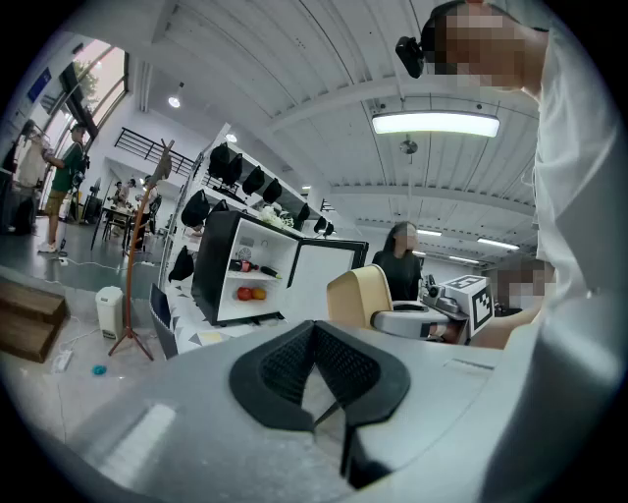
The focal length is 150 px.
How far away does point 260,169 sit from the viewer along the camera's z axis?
120.9 centimetres

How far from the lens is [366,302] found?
194 mm

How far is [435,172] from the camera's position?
6.048ft

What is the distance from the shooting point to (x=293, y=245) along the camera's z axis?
0.849 m

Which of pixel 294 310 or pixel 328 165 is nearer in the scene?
pixel 294 310

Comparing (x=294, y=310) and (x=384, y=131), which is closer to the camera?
(x=294, y=310)

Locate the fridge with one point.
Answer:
[240, 281]

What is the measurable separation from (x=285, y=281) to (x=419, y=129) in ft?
5.824

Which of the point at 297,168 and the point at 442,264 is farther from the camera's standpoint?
the point at 442,264

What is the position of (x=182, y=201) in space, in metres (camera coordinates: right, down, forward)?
(-1.242, -0.445, 1.086)

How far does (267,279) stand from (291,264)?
0.160m

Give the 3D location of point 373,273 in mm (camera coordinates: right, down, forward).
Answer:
(90, 37, 216)

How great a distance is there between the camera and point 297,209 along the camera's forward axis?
212.4 centimetres

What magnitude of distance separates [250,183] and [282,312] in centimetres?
105.5

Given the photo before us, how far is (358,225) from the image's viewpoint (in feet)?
15.520

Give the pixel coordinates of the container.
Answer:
(355,295)

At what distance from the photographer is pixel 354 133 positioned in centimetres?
170.8

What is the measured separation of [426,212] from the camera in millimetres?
3114

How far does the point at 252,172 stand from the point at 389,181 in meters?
2.520
